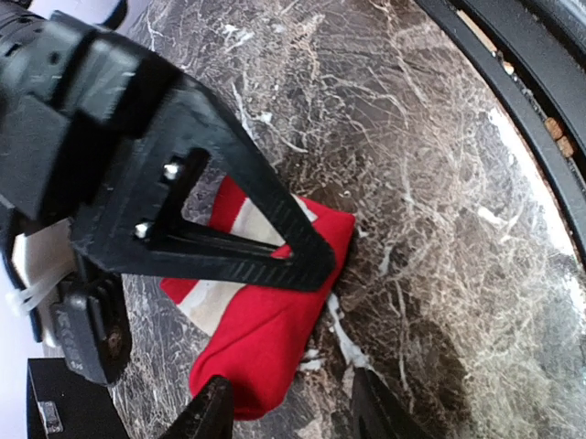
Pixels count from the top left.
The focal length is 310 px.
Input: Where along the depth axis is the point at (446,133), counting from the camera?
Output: From the lens, the point at (446,133) is about 0.109 meters away.
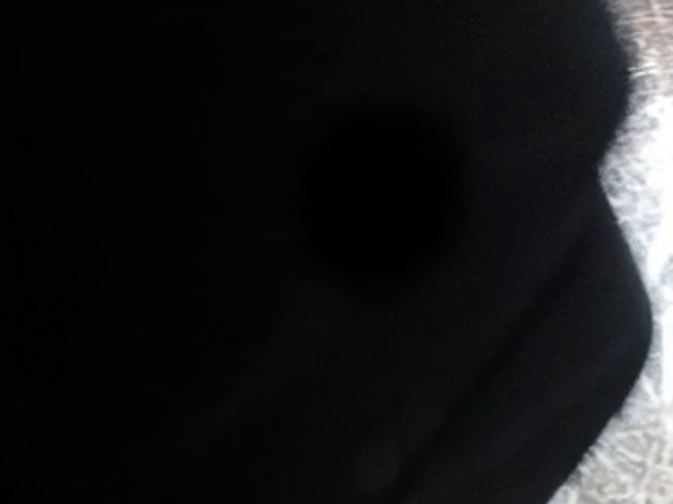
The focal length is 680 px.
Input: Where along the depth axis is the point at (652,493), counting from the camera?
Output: From the lens, the point at (652,493) is about 0.099 meters away.
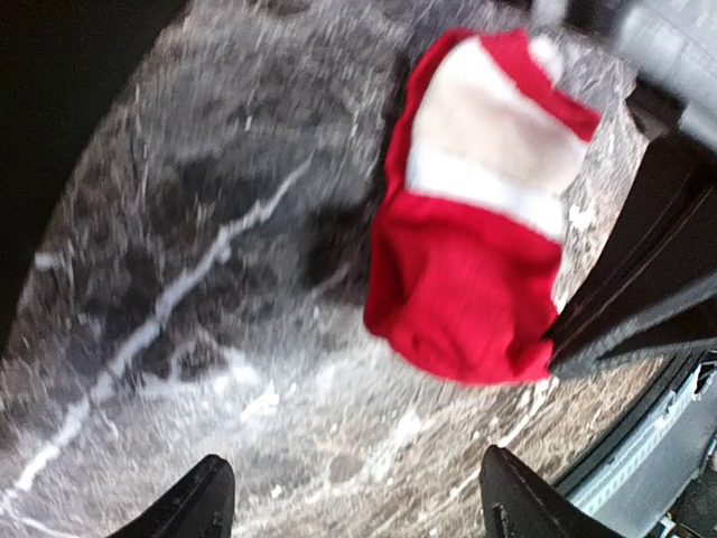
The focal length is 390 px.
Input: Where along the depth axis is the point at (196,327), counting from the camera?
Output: From the lens, the point at (196,327) is about 0.115 meters away.
